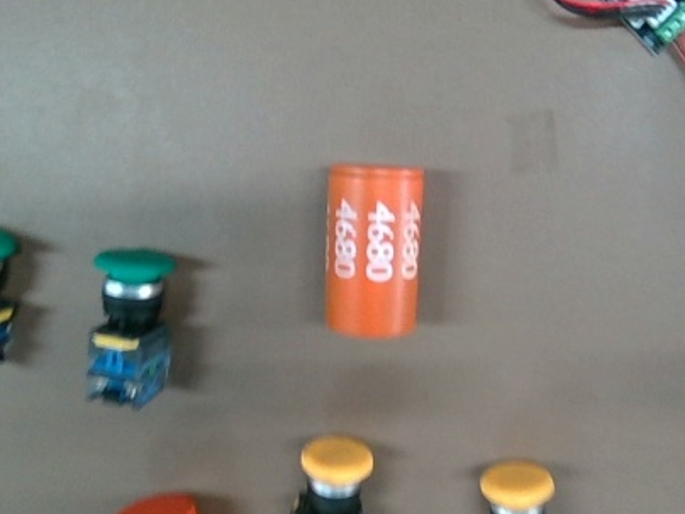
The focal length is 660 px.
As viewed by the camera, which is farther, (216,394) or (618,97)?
(216,394)

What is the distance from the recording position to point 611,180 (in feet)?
1.041

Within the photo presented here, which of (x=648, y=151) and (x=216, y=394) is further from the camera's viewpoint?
(x=216, y=394)

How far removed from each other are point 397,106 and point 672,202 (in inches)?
5.72

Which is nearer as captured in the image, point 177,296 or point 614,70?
point 614,70

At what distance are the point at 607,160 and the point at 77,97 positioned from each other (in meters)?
0.274

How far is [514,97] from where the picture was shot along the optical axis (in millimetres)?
321

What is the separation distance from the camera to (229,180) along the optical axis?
14.06 inches

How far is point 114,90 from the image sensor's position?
361 millimetres

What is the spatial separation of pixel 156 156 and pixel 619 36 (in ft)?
0.789

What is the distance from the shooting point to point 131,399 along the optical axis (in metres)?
0.354

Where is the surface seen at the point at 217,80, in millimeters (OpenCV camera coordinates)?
(-62, -89, 349)

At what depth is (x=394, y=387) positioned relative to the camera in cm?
35.8

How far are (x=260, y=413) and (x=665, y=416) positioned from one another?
0.736 feet

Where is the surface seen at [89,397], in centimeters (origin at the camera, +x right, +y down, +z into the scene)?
(-14.6, 8.3, 39.6)

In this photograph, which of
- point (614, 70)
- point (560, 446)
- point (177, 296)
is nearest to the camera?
point (614, 70)

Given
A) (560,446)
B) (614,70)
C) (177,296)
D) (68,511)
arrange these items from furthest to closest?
(68,511), (177,296), (560,446), (614,70)

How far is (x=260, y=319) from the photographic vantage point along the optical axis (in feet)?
1.205

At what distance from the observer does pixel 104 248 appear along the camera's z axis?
0.378 m

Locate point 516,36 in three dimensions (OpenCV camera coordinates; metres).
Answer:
(0.084, -0.106, 0.316)

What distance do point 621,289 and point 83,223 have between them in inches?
11.42

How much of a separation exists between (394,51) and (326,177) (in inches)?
2.77

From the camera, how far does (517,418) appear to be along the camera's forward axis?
1.137 ft
